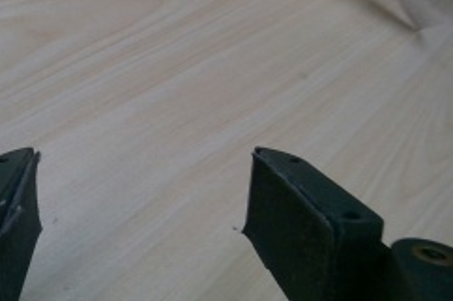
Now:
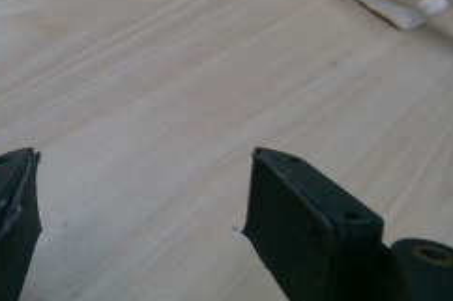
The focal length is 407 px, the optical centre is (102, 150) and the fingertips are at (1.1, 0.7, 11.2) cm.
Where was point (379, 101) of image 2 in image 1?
[344, 111]
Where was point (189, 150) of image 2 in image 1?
[173, 152]
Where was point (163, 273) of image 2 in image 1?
[151, 268]
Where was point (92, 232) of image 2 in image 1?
[82, 228]
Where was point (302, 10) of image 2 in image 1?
[275, 24]
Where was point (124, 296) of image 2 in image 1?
[117, 290]
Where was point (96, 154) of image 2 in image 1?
[85, 154]
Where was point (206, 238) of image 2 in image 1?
[188, 236]
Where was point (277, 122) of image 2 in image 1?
[253, 128]
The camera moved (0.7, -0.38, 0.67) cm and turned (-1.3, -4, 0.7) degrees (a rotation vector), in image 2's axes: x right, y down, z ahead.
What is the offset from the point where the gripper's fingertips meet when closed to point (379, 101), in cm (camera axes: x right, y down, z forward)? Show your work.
Same point in image 1: (344, 111)
Lens distortion: small
Without the rotation = (344, 111) rotated by (1.3, 4, -0.7) degrees = (384, 96)
Parallax in x = 384 - 379 = 5 px, too small to triangulate
Depth by eye ~ 21.4 cm
Right of the camera = (x - centre x) * depth / focal length = (379 - 102) * 21.4 / 407 = 14.6 cm
Down from the camera = (y - centre y) * depth / focal length = (101 - 150) * 21.4 / 407 = -2.6 cm
From the fingertips = (right, down, depth) - fingertips = (14.6, -2.6, 21.4) - (1.1, 0.7, 11.2) = (13.5, -3.3, 10.2) cm
Between the fingers? no
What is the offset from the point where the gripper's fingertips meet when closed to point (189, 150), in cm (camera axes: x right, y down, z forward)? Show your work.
Same point in image 1: (173, 152)
Lens distortion: small, but the shift is too small to rely on once the turn is undone
Depth by eye ~ 17.3 cm
Right of the camera = (x - centre x) * depth / focal length = (189 - 102) * 17.3 / 407 = 3.7 cm
Down from the camera = (y - centre y) * depth / focal length = (150 - 150) * 17.3 / 407 = 0.0 cm
From the fingertips = (right, down, depth) - fingertips = (3.7, 0.0, 17.3) - (1.1, 0.7, 11.2) = (2.6, -0.7, 6.1) cm
Between the fingers? no
